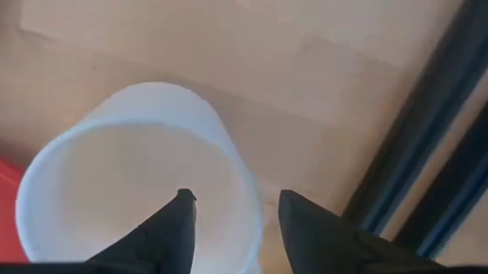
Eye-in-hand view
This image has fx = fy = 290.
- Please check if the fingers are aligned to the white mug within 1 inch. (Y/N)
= N
